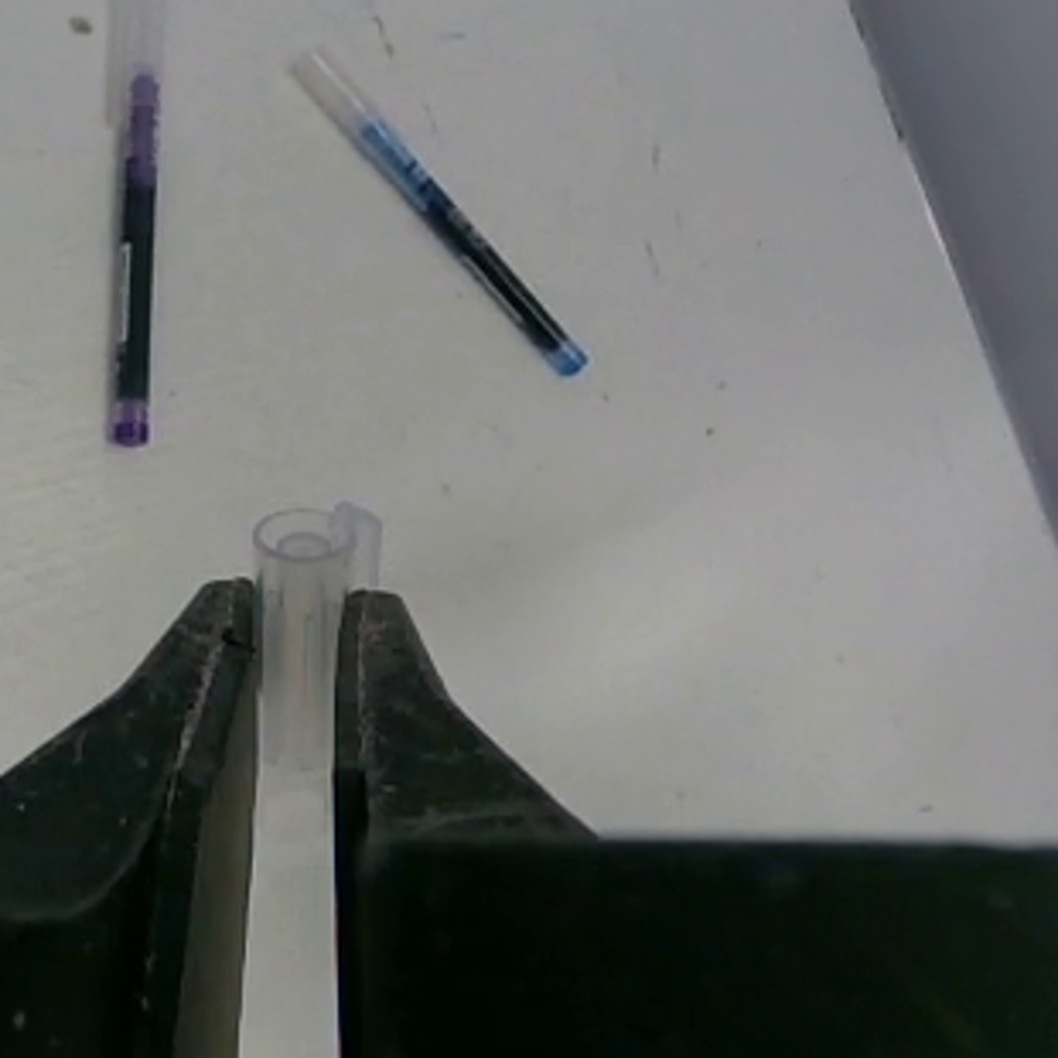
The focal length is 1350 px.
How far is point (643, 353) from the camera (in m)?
0.494
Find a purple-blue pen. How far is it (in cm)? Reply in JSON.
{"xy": [131, 11], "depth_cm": 40.8}
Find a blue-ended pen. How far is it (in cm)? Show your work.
Position in the image: (322, 80)
Edge pixels: (300, 54), (583, 368)
Size in pixels = √((583 − 300)² + (368 − 54)²) = 423 px
Real size ≈ 14.3 cm
Depth = focal length × real size / size in pixels = 1350 × 14.3 / 423 = 45.6 cm
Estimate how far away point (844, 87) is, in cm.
60.0
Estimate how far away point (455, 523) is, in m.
0.432
